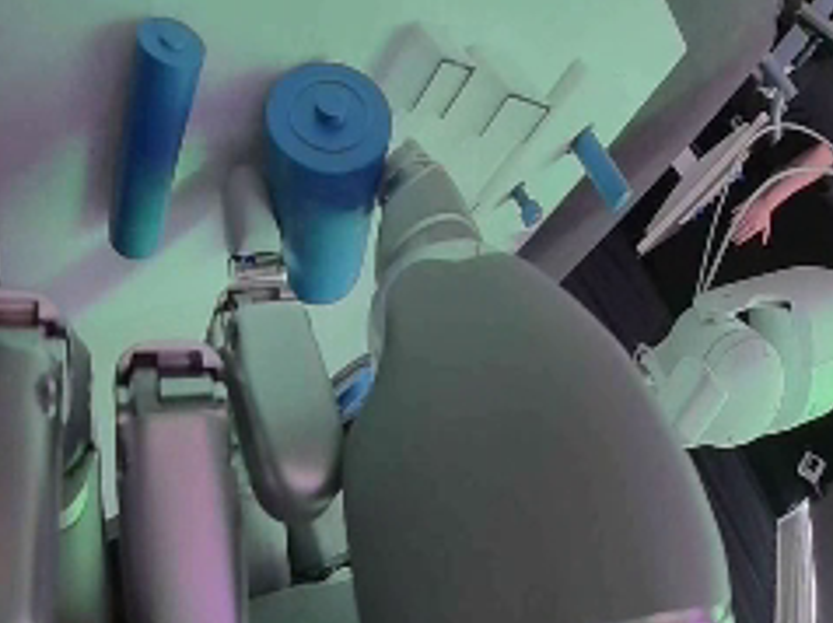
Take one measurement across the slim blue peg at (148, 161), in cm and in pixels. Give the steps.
True size ≈ 4.9 cm
Endpoints: (131, 257), (174, 23)
Size in the image = √((174 − 131)² + (257 − 23)²) = 238 px
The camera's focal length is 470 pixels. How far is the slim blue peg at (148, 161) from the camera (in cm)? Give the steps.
Distance from the camera = focal length × true size / size in the image = 470 × 4.9 / 238 = 9.7 cm
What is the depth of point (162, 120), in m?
0.088
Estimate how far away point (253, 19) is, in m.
0.100
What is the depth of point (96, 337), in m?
0.149
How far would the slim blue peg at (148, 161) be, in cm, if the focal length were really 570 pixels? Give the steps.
Distance from the camera = focal length × true size / size in the image = 570 × 4.9 / 238 = 11.7 cm
